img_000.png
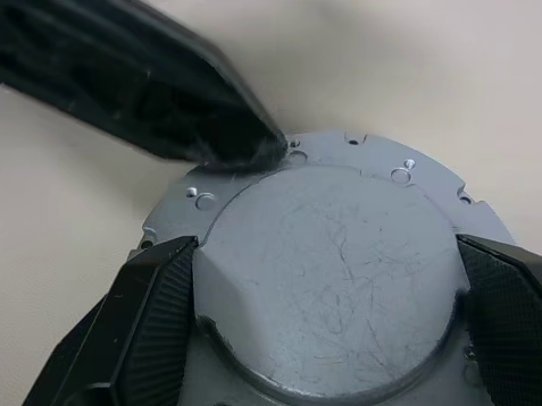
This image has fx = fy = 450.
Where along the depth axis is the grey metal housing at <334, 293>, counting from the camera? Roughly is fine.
I'd say 9 centimetres.
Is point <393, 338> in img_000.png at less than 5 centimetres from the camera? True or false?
false
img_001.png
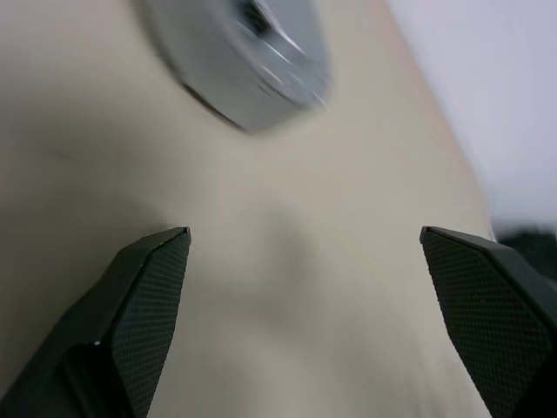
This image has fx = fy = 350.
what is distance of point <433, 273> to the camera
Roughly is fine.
Somewhere near 10 centimetres.
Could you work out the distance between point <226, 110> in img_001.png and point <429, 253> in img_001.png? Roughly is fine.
About 10 centimetres, straight-line.
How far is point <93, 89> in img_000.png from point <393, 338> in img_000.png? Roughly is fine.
Roughly 8 centimetres.
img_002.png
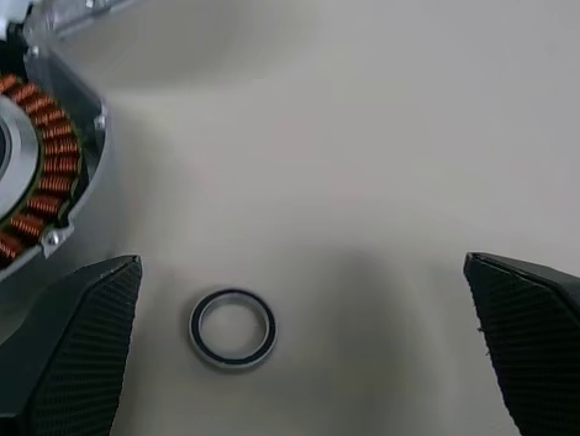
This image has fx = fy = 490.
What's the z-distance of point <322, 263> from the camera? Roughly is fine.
About 13 centimetres from the camera.
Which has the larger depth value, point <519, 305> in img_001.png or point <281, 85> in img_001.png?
Point <281, 85> in img_001.png lies farther out.
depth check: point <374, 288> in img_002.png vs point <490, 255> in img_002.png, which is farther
Point <374, 288> in img_002.png is more distant.
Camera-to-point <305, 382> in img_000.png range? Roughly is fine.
Estimated at 8 centimetres.
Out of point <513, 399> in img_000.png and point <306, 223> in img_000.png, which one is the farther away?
Point <306, 223> in img_000.png is deeper.
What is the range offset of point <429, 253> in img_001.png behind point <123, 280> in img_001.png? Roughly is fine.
Roughly 3 centimetres farther from the camera.
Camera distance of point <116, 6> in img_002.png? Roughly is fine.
Roughly 12 centimetres.
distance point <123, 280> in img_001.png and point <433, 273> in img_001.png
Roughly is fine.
I get 8 centimetres.
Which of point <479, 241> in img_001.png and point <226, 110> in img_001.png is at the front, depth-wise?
point <479, 241> in img_001.png
